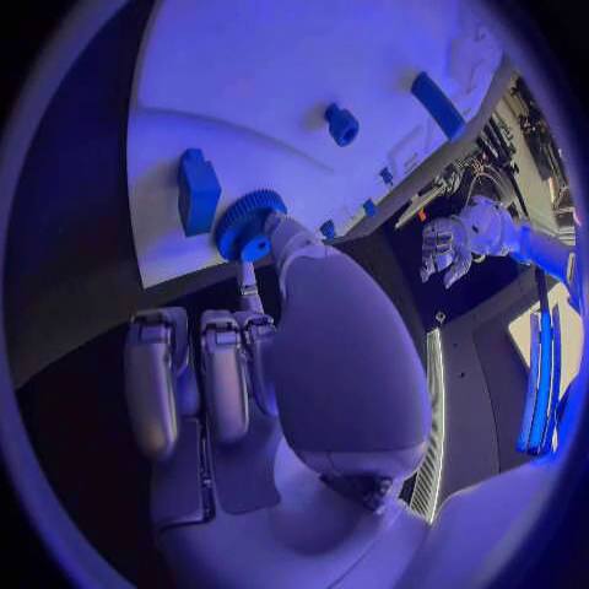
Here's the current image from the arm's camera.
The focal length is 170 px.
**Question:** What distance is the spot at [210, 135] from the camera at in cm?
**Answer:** 5.2

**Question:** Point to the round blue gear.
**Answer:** [250, 223]

